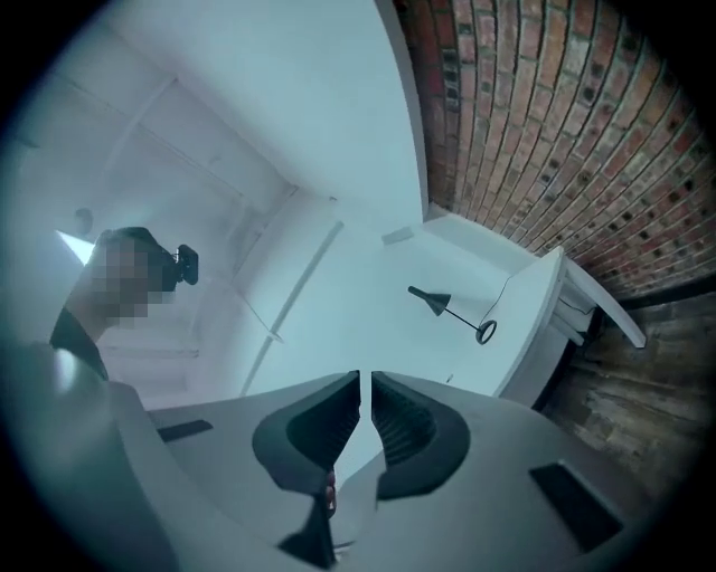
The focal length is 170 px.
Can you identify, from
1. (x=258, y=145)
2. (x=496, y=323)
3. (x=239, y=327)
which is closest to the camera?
(x=496, y=323)

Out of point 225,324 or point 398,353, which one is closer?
point 398,353

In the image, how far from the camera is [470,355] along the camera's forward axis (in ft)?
2.471

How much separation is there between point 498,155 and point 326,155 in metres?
0.882

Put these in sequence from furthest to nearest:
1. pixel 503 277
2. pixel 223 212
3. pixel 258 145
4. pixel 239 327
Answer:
pixel 239 327 > pixel 223 212 > pixel 258 145 > pixel 503 277

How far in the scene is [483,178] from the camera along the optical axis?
1.823 ft

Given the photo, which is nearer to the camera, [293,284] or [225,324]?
[293,284]

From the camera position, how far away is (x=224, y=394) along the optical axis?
4.870 feet

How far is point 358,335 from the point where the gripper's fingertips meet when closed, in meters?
1.068

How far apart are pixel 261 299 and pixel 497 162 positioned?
191.6cm

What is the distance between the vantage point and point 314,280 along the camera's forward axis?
53.85 inches

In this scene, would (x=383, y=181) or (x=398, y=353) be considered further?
(x=398, y=353)

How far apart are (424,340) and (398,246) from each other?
66.2cm

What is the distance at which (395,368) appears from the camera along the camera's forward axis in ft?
3.297

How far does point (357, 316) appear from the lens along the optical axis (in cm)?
117.1

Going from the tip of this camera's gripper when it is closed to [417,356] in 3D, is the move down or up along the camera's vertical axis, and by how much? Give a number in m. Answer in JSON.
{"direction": "down", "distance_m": 0.379}

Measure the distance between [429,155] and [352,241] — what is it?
822 millimetres

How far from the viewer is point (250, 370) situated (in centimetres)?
137.3

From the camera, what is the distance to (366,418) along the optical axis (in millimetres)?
948

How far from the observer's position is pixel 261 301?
58.36 inches

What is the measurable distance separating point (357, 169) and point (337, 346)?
3.793 feet

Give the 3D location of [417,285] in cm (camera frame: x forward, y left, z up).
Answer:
(107.1, -35.1, 1.1)

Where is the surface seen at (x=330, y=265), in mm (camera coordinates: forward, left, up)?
(1345, 273, 178)

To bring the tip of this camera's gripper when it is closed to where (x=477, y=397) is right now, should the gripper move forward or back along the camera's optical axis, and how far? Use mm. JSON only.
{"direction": "back", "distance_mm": 46}

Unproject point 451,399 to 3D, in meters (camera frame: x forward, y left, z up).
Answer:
(0.063, -0.040, -0.051)

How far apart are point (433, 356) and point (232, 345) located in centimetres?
200.2

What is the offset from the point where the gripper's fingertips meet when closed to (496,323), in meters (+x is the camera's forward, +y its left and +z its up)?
(0.550, -0.619, -0.115)
